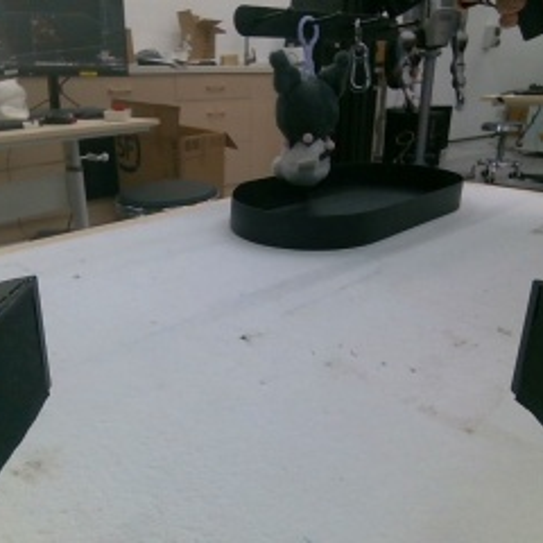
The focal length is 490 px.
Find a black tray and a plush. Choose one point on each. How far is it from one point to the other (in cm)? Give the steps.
Black tray: pixel (385, 186), depth ≈ 62.0 cm
Plush: pixel (308, 93), depth ≈ 46.6 cm
Difference across the image ≈ 13.6 cm
Depth difference = 62.0 - 46.6 = 15.4 cm
Total distance = √(difference across the image² + depth difference²) = √(13.6² + 15.4²) = 20.5 cm
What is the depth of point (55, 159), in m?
2.065
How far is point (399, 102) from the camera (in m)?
3.632
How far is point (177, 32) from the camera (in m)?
3.044
